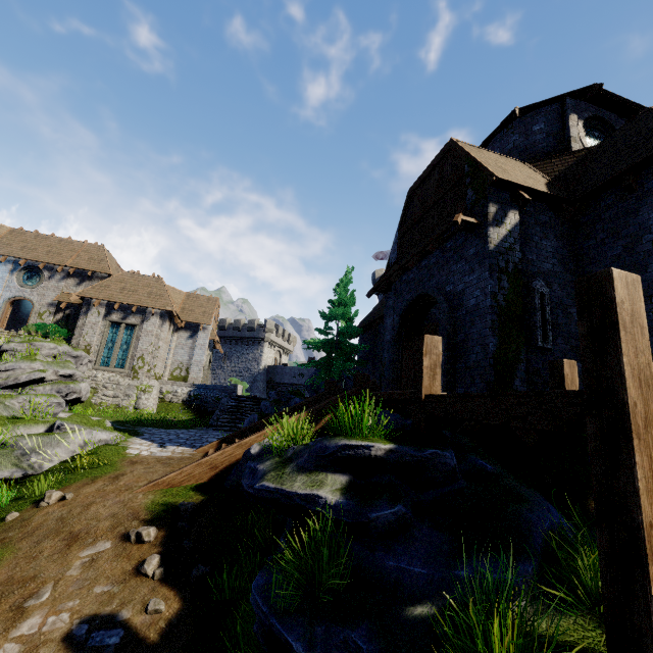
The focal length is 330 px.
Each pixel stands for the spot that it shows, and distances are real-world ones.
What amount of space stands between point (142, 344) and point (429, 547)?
26.2 metres

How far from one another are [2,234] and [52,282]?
6437 mm

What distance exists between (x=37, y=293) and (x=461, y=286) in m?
32.4

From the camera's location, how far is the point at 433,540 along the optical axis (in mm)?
3641

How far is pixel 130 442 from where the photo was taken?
33.4 feet

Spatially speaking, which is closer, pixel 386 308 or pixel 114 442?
pixel 114 442

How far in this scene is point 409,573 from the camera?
11.3 ft

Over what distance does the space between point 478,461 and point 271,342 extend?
47.7 meters

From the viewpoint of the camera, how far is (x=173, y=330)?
28.5 m

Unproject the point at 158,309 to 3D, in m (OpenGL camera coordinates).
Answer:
(-13.13, 1.32, -25.55)

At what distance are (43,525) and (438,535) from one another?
660cm

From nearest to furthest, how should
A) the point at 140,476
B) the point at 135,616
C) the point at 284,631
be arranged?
the point at 284,631
the point at 135,616
the point at 140,476

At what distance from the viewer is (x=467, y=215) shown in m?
9.00

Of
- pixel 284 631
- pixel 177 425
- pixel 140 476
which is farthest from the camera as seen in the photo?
pixel 177 425

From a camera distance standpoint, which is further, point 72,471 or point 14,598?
point 72,471

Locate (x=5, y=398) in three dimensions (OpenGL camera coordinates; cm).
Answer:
(-1055, -236, -1073)

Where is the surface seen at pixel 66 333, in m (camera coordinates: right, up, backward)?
(-19.27, -0.49, -24.23)

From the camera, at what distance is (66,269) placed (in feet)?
89.9

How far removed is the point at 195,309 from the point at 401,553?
2952 cm

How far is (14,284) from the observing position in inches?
1033

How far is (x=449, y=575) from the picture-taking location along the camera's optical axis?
325 cm

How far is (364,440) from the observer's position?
182 inches

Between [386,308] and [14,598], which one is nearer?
[14,598]
